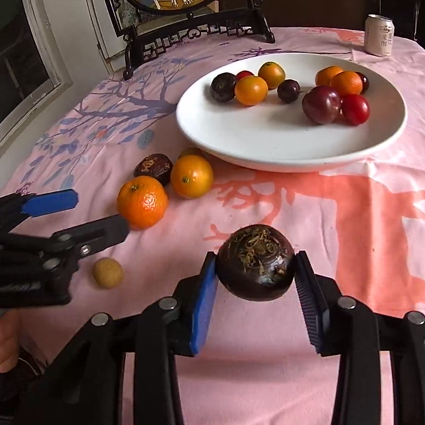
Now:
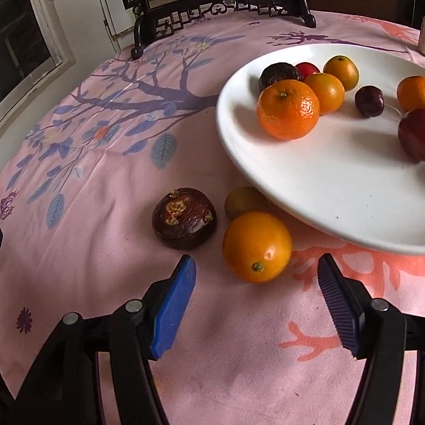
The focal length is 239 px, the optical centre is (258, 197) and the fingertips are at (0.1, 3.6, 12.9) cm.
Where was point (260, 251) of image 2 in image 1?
[189, 173]
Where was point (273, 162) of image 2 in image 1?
[209, 131]
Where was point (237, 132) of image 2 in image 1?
[189, 118]
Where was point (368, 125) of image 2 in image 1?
[287, 108]
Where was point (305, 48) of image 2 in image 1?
[249, 60]
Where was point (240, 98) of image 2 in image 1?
[196, 99]
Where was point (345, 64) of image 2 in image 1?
[272, 68]
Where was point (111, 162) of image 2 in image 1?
[109, 150]
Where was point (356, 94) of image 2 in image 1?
[278, 88]
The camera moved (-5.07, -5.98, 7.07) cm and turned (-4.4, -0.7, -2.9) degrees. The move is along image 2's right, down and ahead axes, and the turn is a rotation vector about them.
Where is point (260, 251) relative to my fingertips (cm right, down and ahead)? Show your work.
Same point in image 1: (189, 173)
Lens distortion: small
Without the rotation = (189, 173) rotated by (4.4, 0.7, 2.9) degrees = (193, 151)
Disparity in y = 151 - 251 = -100 px
Pixels from centre = 151 - 197 = -46 px
Depth = (focal length * move down - pixels from centre * move ahead) / disparity = (239 * (-5.98) - (-46) * 7.07) / (-100) = (-1429.22 - (-325.22)) / (-100) = -1104 / (-100) = 11.0 cm
Right of the camera = (x - centre x) * depth / focal length = (260 - 258) * 11.0 / 239 = 0.1 cm
Down from the camera = (y - centre y) * depth / focal length = (251 - 197) * 11.0 / 239 = 2.5 cm
From the fingertips = (right, down, depth) - fingertips = (0.1, 2.5, 11.0) - (0.1, 3.6, 12.9) = (0.0, -1.1, -1.9) cm
Would closing now pinch that exact spot? maybe
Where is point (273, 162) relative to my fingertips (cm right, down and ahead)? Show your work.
Same point in image 1: (209, 131)
Lens distortion: small
Without the rotation = (209, 131) rotated by (4.4, 0.7, 2.9) degrees = (215, 109)
Disparity in x = 215 - 273 = -58 px
Pixels from centre = 215 - 258 = -43 px
Depth = (focal length * move right - pixels from centre * move ahead) / disparity = (239 * (-5.07) - (-43) * 7.07) / (-58) = (-1211.73 - (-304.01)) / (-58) = -907.72 / (-58) = 15.7 cm
Right of the camera = (x - centre x) * depth / focal length = (273 - 258) * 15.7 / 239 = 1.0 cm
Down from the camera = (y - centre y) * depth / focal length = (162 - 197) * 15.7 / 239 = -2.3 cm
From the fingertips = (right, down, depth) - fingertips = (1.0, -2.3, 15.7) - (0.1, 3.6, 12.9) = (0.9, -5.9, 2.8) cm
Would closing now pinch that exact spot? no
